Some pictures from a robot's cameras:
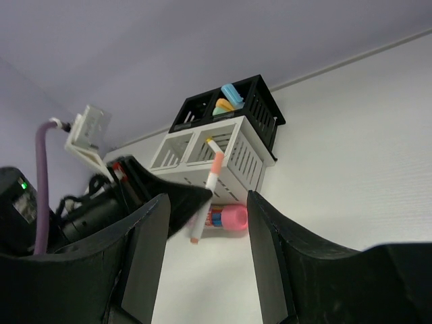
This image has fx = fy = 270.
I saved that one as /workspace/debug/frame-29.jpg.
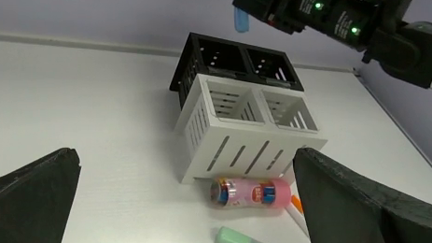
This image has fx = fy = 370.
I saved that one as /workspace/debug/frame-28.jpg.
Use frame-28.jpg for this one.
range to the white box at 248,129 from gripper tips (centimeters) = 34.2
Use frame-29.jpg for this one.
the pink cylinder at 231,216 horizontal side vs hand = right
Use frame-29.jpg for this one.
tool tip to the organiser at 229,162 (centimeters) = 24.3
